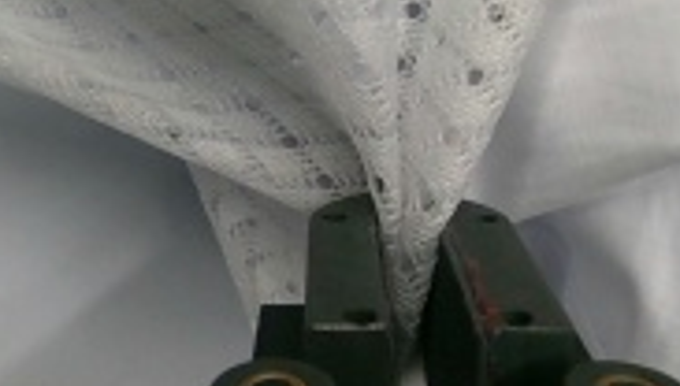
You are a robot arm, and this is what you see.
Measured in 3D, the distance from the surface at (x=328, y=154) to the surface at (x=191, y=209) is 5.4 cm.
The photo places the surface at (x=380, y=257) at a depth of 9.2 cm.
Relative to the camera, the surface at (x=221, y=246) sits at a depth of 14.4 cm.
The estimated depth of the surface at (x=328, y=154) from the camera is 10.2 cm.
